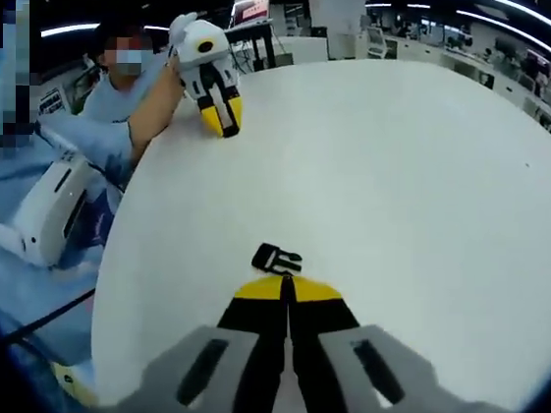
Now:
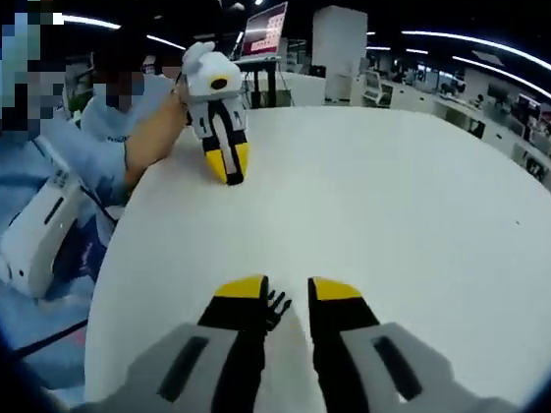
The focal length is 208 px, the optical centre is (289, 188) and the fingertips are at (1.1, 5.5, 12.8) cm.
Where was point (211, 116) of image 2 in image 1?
[203, 78]
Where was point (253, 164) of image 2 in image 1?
[249, 117]
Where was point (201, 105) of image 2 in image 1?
[193, 70]
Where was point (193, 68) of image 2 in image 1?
[179, 37]
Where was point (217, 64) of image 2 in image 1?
[201, 30]
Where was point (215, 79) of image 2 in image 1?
[201, 43]
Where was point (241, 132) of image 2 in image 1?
[233, 87]
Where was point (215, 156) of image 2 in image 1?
[210, 113]
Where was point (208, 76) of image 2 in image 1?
[194, 41]
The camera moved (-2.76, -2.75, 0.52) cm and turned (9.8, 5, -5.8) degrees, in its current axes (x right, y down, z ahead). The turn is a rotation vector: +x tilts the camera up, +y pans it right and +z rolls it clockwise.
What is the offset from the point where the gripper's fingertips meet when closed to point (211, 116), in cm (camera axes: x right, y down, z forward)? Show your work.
In image 1: (203, 78)
Lens distortion: too large to triangulate
Depth: about 26.6 cm
Right of the camera: about -10.9 cm
Down from the camera: about -10.0 cm
Offset = (right, down, depth) - fingertips = (-10.9, -10.0, 26.6) - (1.1, 5.5, 12.8) = (-12.0, -15.5, 13.8) cm
Between the fingers? no
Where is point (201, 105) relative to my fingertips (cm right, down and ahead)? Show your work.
In image 1: (193, 70)
Lens distortion: too large to triangulate
Depth: about 25.9 cm
Right of the camera: about -12.3 cm
Down from the camera: about -11.6 cm
Offset = (right, down, depth) - fingertips = (-12.3, -11.6, 25.9) - (1.1, 5.5, 12.8) = (-13.4, -17.1, 13.1) cm
Between the fingers? no
